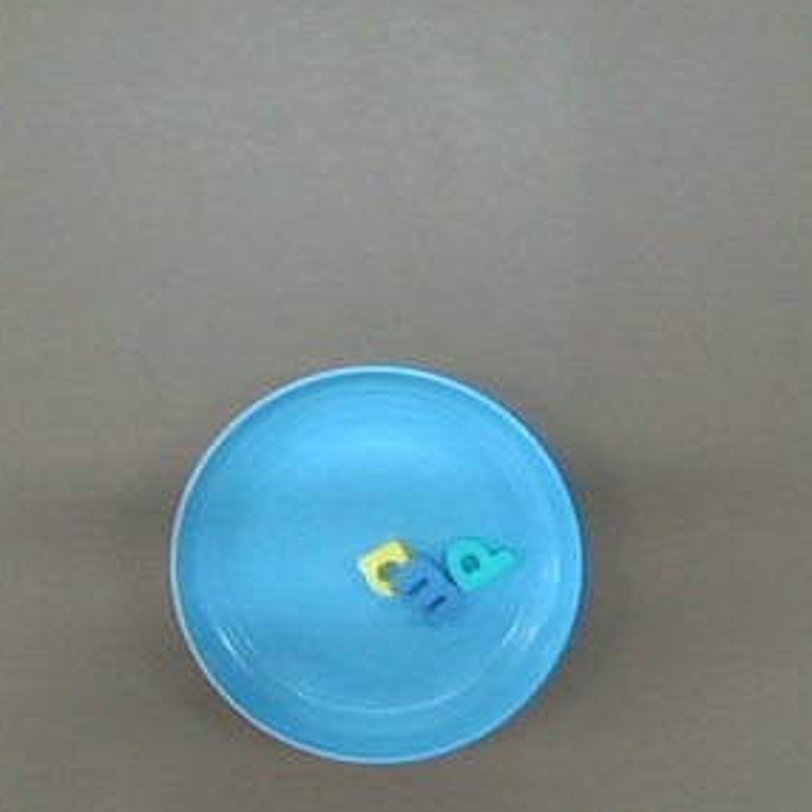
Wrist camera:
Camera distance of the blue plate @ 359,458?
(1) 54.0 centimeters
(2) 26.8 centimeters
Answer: (1)
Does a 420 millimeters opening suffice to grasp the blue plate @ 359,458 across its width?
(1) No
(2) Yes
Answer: (2)
